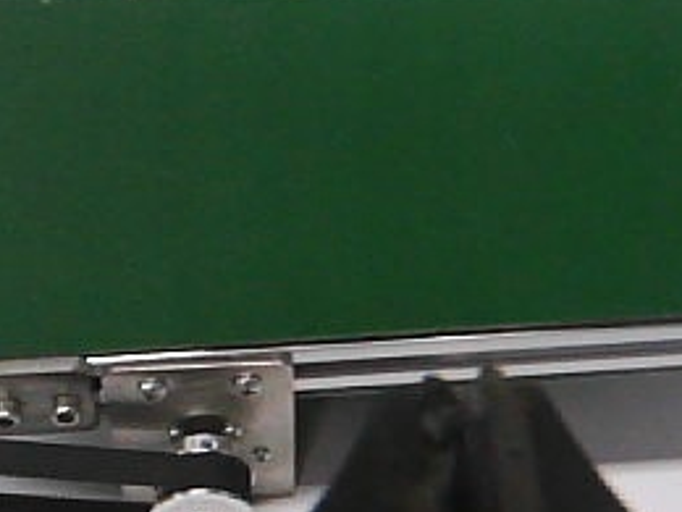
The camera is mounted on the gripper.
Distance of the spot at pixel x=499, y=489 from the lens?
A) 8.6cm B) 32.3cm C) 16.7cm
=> A)
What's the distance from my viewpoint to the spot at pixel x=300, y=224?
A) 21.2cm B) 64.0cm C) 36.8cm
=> C)
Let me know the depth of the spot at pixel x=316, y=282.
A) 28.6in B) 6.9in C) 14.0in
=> C)
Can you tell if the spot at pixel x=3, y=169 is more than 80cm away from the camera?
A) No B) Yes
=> A)
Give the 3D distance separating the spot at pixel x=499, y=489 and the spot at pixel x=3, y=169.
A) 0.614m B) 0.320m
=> B)
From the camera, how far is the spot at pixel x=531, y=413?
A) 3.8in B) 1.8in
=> A)
